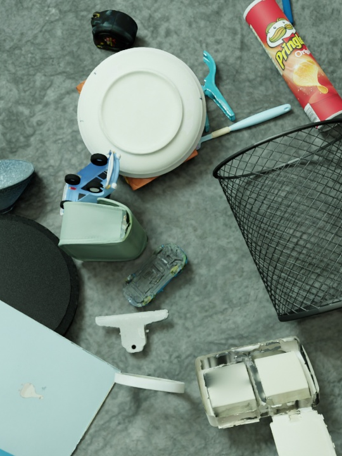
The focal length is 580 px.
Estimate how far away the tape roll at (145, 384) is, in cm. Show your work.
Edge pixels: (114, 378), (184, 388)
True size ≈ 9.4 cm
Apparent size = √((184 − 114)² + (388 − 378)²) = 71 px
Depth = focal length × true size / apparent size = 580 × 9.4 / 71 = 76.8 cm
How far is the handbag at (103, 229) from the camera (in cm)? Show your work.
Edge pixels: (59, 236), (147, 236)
True size ≈ 12.3 cm
Apparent size = 147 − 59 = 88 px
Depth = focal length × true size / apparent size = 580 × 12.3 / 88 = 81.1 cm
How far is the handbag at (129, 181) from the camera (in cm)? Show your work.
Edge pixels: (76, 85), (193, 158)
True size ≈ 20.3 cm
Apparent size = √((193 − 76)² + (158 − 85)²) = 138 px
Depth = focal length × true size / apparent size = 580 × 20.3 / 138 = 85.3 cm
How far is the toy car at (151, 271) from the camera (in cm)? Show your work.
Edge pixels: (127, 300), (181, 248)
True size ≈ 10.6 cm
Apparent size = √((181 − 127)² + (300 − 248)²) = 75 px
Depth = focal length × true size / apparent size = 580 × 10.6 / 75 = 82.0 cm
